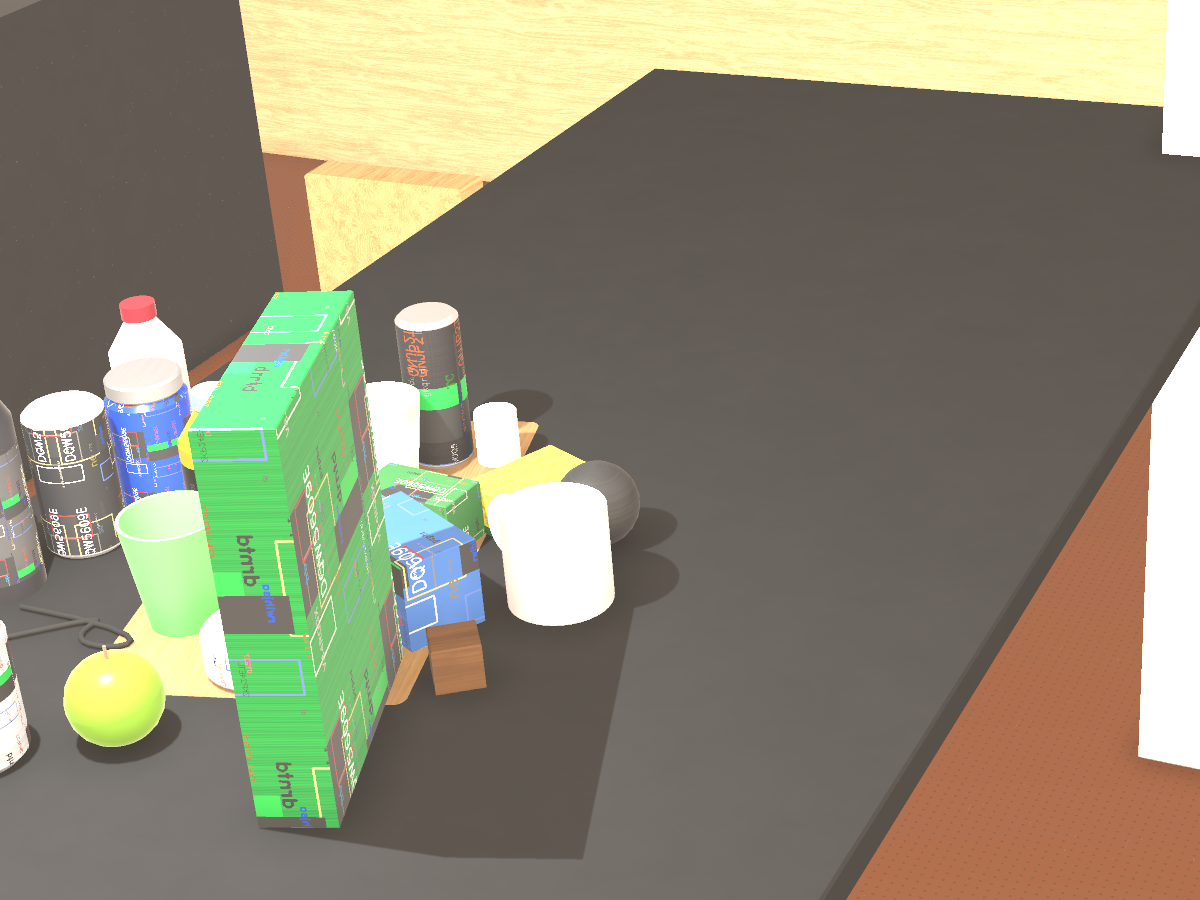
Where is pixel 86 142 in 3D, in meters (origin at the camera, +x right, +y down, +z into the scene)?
(-0.866, -0.519, 3.718)

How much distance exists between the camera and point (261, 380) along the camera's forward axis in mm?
1351

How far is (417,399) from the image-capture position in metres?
1.80

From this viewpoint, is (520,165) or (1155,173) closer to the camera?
(1155,173)

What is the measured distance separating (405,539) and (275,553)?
28.7 centimetres

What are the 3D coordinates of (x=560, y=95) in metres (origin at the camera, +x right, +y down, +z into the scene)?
(-0.084, -0.752, 4.676)

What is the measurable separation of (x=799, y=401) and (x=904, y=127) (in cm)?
73.0

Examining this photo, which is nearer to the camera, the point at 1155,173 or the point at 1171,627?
the point at 1155,173

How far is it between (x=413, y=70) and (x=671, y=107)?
2.26 meters

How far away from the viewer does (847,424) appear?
6.165 ft

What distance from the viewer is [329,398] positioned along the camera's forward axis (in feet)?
4.62

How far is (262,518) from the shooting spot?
4.322 feet

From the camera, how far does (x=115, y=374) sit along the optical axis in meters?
1.79

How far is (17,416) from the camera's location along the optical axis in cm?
366.2

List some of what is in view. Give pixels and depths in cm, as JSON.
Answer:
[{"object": "mug", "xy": [554, 561], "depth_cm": 159.7}, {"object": "block", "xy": [456, 657], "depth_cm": 153.8}]

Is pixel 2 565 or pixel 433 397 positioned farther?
pixel 433 397

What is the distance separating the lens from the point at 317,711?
1377 mm

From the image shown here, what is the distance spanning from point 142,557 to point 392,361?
50.8 cm
